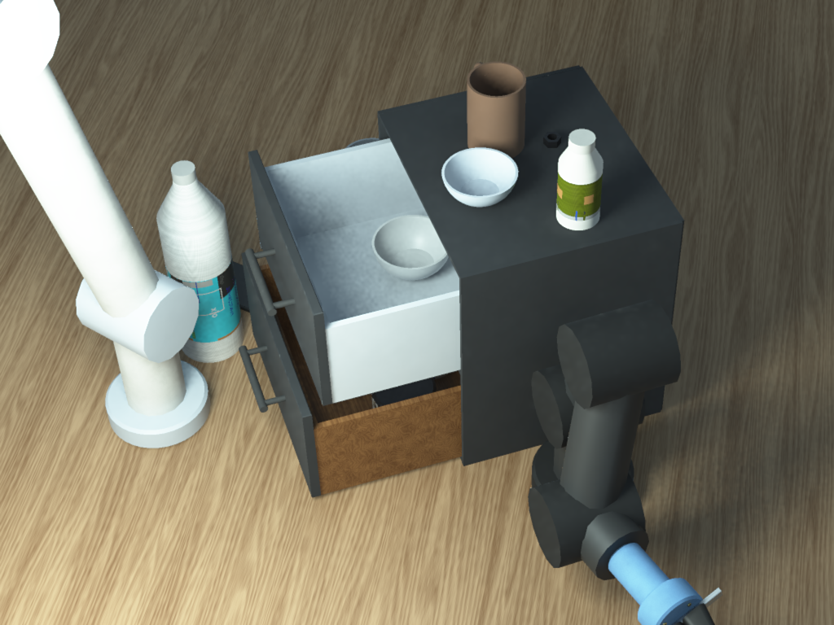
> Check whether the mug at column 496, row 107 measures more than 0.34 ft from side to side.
no
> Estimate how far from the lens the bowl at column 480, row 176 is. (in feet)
Around 7 ft.
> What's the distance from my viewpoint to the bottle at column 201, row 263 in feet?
7 ft from the camera.
